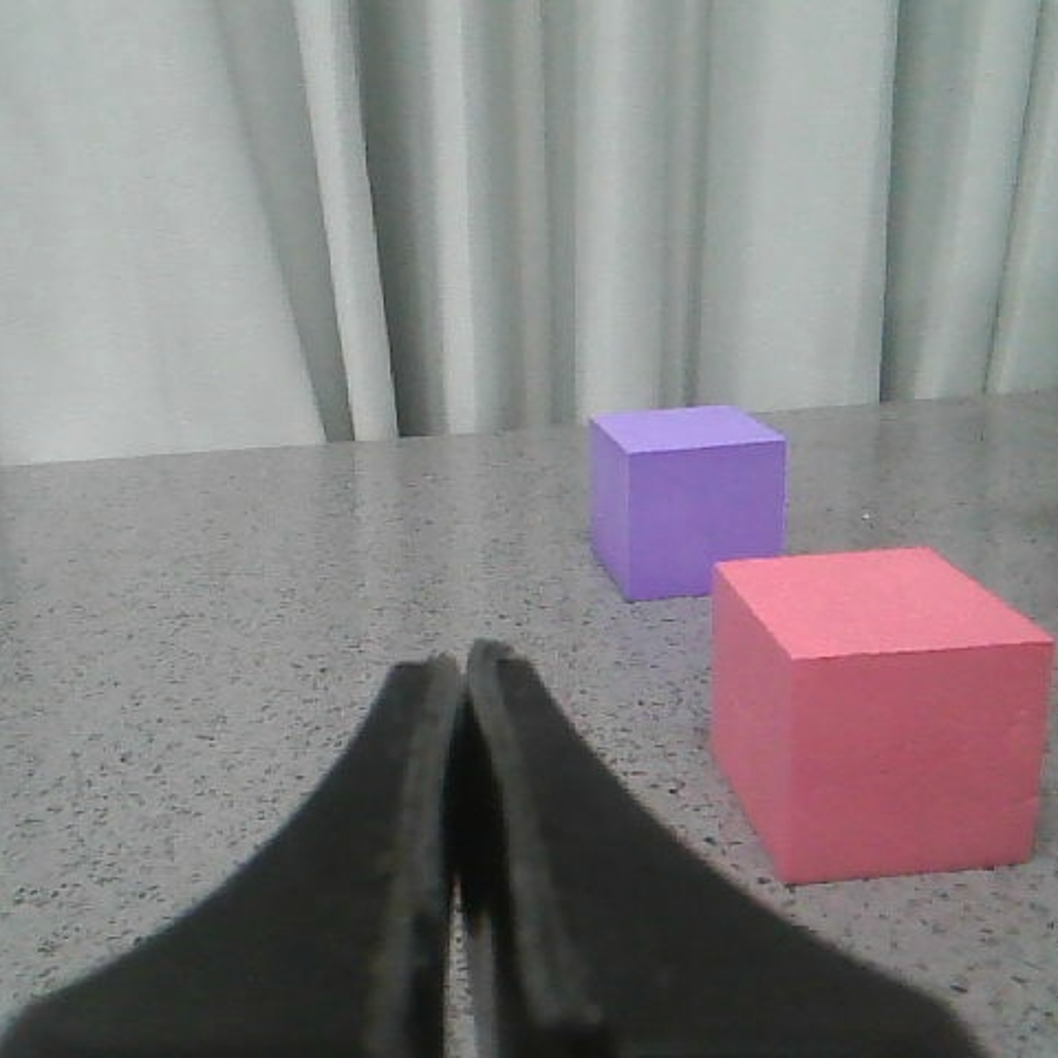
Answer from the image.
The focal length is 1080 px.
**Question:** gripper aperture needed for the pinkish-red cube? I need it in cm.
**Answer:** 8.3

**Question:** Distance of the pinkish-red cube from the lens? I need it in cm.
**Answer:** 24.1

